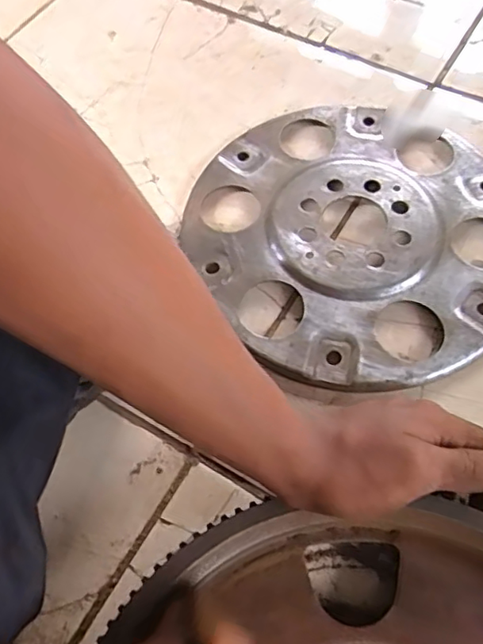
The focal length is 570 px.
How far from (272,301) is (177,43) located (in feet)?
1.046

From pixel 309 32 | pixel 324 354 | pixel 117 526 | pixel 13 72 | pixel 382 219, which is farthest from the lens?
pixel 309 32

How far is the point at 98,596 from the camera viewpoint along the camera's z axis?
0.344 metres

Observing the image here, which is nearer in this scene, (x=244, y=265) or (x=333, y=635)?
(x=333, y=635)

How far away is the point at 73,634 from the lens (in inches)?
13.19

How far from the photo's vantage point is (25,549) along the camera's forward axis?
261mm

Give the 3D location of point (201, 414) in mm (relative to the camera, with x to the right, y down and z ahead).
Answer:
(-18, 42, 260)

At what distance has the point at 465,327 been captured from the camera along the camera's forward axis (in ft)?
1.326

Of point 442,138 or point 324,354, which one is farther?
point 442,138

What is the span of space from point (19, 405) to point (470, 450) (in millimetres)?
228

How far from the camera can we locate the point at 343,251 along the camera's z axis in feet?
1.430

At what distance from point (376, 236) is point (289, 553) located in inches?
9.63

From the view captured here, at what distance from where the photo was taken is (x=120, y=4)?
0.627m

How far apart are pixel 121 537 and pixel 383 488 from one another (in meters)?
0.175

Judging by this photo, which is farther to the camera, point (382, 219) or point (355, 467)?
point (382, 219)

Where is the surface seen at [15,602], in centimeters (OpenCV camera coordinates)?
(-10.8, 13.4, 26.9)

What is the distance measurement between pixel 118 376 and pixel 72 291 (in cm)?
4.9

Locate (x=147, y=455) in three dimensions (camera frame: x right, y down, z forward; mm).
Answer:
(-63, 90, 384)

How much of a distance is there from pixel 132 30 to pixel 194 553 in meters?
0.523

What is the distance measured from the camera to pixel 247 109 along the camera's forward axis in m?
0.537

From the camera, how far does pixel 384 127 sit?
501 millimetres

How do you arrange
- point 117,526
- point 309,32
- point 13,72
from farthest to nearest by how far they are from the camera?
1. point 309,32
2. point 117,526
3. point 13,72

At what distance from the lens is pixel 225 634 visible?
25.9 centimetres
